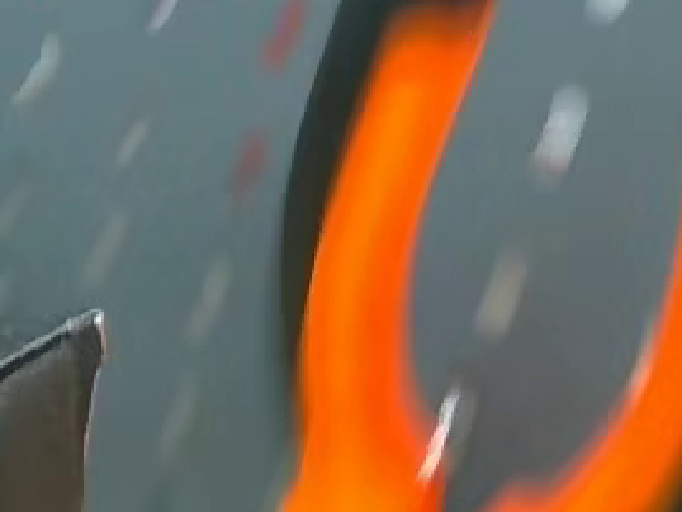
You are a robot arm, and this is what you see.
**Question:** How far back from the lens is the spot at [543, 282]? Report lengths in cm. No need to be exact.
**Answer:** 15 centimeters

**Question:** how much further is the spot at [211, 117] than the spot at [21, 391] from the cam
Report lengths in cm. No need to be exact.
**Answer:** 9 centimeters

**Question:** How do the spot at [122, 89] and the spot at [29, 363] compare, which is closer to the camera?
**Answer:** the spot at [29, 363]

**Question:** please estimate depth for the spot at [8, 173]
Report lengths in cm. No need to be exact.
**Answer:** 19 centimeters

